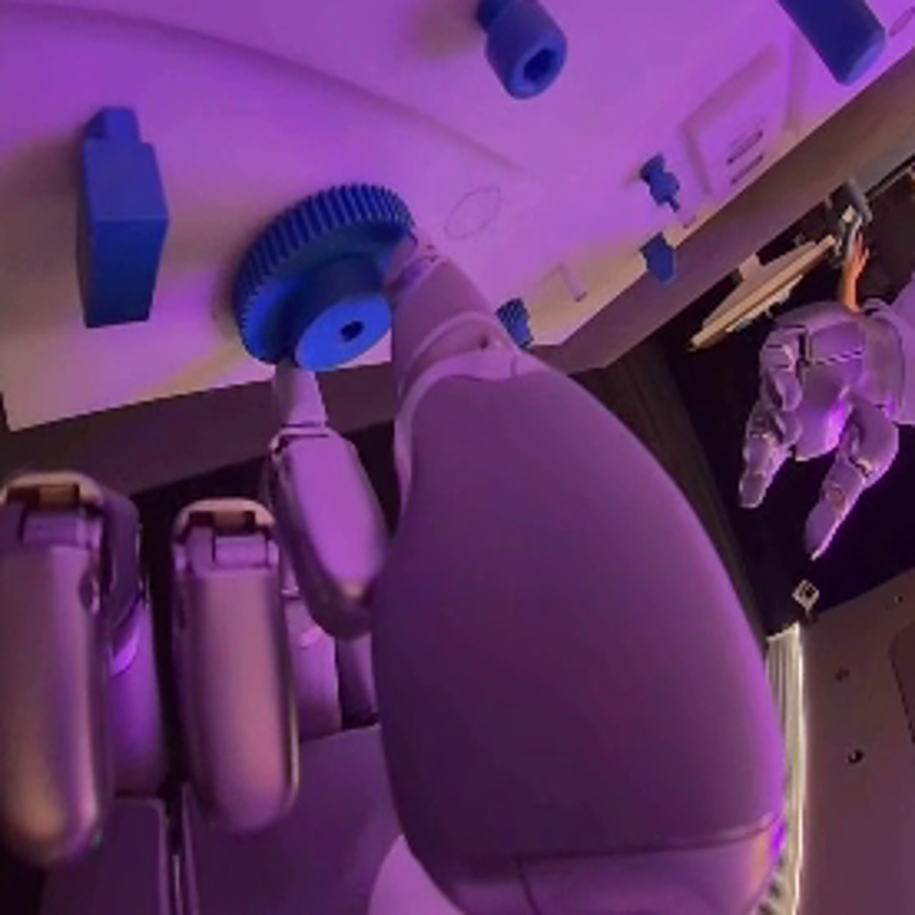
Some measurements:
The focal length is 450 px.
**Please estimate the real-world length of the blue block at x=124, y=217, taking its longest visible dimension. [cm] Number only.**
3.1

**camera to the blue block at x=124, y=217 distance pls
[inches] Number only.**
2.2

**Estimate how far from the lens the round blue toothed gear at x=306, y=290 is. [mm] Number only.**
114

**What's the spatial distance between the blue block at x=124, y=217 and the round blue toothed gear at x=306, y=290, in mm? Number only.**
61

